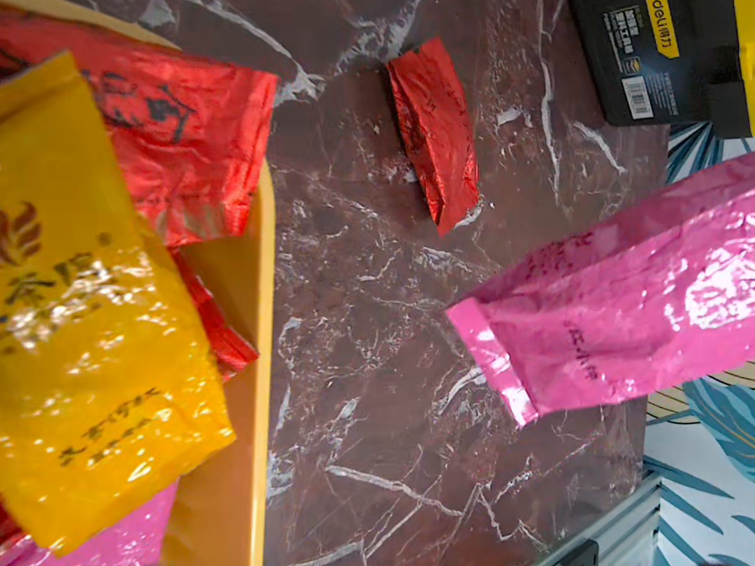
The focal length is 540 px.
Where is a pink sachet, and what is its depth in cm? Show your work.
Pixel: (698, 295)
Endpoints: (671, 185), (750, 360)
Span in pixels = sqrt((750 - 671)**2 + (360 - 185)**2) = 192 px
Actual span ~ 5.5 cm
Depth = focal length * actual span / span in pixels = 540 * 5.5 / 192 = 15.5 cm
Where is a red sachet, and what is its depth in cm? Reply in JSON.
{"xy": [430, 133], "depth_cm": 31.5}
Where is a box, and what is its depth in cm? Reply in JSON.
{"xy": [239, 386], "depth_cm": 19.9}
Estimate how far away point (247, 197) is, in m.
0.191
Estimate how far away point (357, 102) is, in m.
0.306
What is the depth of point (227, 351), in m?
0.189
